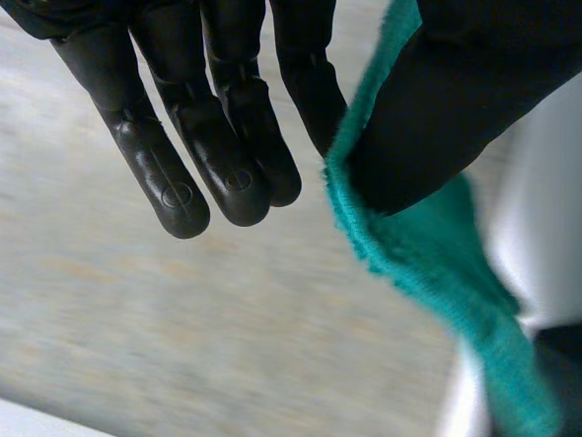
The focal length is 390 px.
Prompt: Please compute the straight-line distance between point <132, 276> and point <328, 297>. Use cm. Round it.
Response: approximately 30 cm

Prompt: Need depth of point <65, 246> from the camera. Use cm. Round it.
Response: approximately 59 cm

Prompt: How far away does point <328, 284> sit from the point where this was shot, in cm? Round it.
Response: approximately 58 cm

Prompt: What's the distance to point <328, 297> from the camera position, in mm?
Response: approximately 578 mm

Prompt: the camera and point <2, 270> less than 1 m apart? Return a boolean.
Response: true

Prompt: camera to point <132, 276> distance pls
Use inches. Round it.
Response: approximately 23 in

